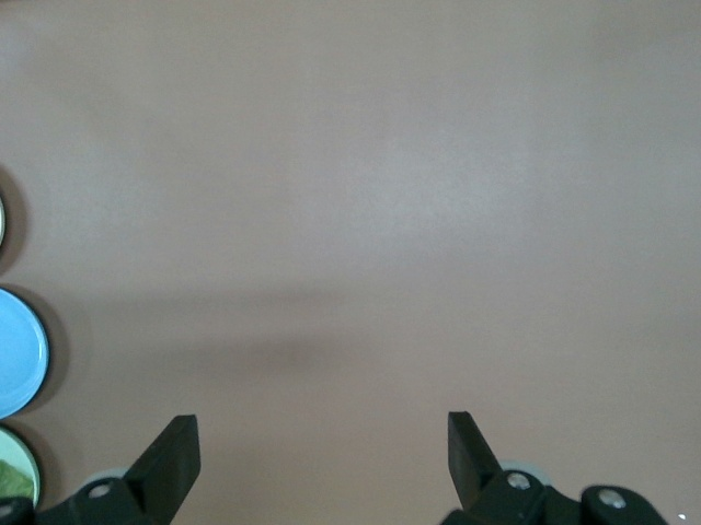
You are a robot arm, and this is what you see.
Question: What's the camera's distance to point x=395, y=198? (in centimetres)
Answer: 59.7 centimetres

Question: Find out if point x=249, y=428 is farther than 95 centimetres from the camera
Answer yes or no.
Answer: no

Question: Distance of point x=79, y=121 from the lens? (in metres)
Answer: 0.597 metres

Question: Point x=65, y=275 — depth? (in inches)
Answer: 24.1 inches

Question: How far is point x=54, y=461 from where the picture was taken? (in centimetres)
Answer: 63.2 centimetres

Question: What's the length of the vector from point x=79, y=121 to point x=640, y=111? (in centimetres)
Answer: 78.8 centimetres

